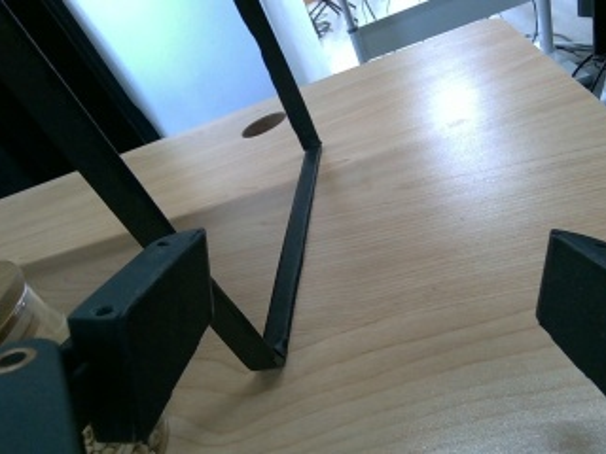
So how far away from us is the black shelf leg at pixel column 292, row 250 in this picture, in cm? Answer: It's about 22.3 centimetres away.
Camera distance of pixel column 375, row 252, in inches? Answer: Maybe 7.8 inches.
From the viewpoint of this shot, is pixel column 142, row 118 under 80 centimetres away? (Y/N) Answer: N
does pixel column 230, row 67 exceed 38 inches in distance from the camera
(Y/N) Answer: Y
